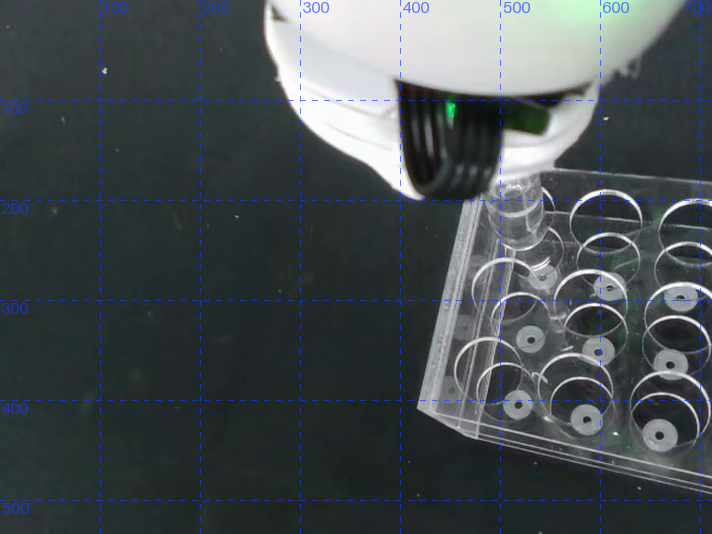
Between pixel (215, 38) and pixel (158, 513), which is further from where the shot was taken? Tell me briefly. It would be pixel (215, 38).
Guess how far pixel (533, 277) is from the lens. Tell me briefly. The camera is 0.283 meters from pixel (533, 277).
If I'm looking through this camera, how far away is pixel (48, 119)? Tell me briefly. About 0.398 meters.
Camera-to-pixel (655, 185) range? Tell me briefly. Looks like 0.244 meters.
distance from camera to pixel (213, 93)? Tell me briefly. Its depth is about 0.367 meters.
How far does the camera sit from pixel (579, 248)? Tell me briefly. The camera is 0.277 meters from pixel (579, 248).
